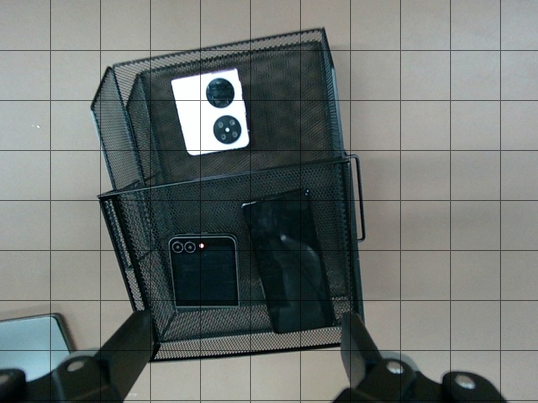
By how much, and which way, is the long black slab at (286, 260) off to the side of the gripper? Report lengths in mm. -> right 29 millimetres
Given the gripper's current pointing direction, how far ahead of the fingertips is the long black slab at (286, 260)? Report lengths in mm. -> 175 millimetres
